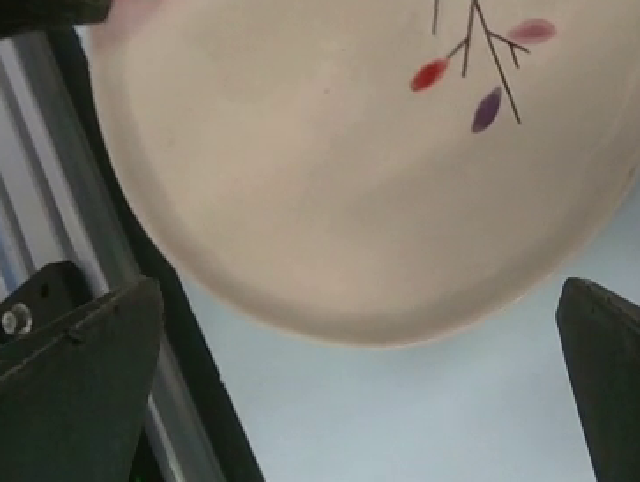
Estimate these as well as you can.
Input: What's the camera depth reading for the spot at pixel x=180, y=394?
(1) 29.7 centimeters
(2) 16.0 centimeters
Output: (1) 29.7 centimeters
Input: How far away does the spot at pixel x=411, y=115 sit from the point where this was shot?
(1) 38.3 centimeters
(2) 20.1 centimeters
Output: (2) 20.1 centimeters
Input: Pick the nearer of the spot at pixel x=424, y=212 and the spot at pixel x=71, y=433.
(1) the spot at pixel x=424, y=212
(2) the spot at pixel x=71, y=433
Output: (2) the spot at pixel x=71, y=433
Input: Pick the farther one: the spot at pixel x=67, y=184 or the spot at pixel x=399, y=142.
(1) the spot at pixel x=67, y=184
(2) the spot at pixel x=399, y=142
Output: (1) the spot at pixel x=67, y=184
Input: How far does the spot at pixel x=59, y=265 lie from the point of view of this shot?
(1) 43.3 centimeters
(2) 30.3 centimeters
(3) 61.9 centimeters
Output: (2) 30.3 centimeters
